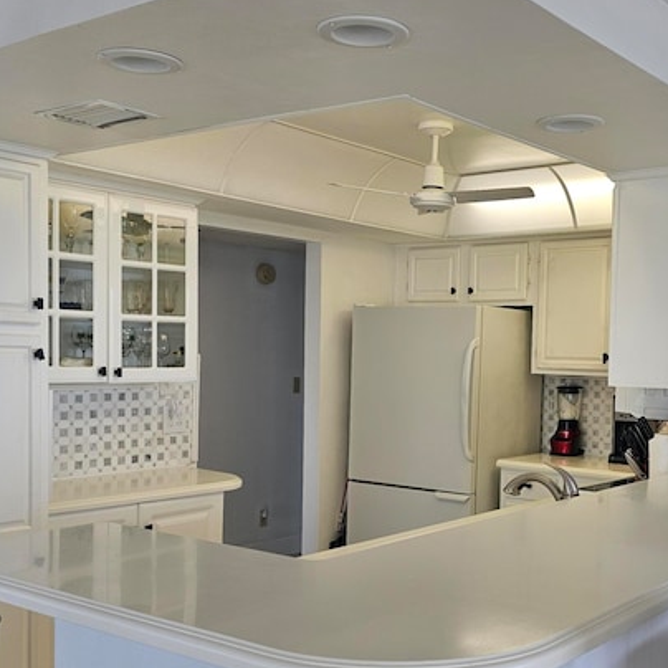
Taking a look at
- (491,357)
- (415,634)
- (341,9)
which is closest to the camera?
(415,634)

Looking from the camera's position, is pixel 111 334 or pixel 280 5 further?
pixel 111 334

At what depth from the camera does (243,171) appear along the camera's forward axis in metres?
4.10

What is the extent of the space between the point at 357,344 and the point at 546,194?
4.18ft

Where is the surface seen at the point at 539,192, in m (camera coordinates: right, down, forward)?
(1.01, -0.70, 4.63)

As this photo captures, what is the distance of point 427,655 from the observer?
1.23 m

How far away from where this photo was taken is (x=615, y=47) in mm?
1921

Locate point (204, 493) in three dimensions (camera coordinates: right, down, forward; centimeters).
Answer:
(-54, 67, 398)

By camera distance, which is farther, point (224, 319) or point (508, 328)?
point (224, 319)

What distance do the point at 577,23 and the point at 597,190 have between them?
9.12 feet

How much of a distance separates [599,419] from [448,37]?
3.47m

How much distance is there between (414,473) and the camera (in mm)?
4852

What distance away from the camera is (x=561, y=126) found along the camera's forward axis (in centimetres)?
255

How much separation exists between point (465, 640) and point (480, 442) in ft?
11.4

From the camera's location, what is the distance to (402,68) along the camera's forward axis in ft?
6.83

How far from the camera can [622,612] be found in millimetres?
1439

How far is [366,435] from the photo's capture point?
505cm

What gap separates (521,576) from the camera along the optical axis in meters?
1.66

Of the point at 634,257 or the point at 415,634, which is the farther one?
the point at 634,257

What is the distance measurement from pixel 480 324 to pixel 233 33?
2993 mm

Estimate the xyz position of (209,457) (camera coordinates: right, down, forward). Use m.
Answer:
(-0.78, 0.78, 5.94)

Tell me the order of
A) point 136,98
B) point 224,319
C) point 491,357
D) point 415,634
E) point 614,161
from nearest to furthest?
point 415,634 < point 136,98 < point 614,161 < point 491,357 < point 224,319

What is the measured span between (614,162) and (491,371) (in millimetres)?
1924
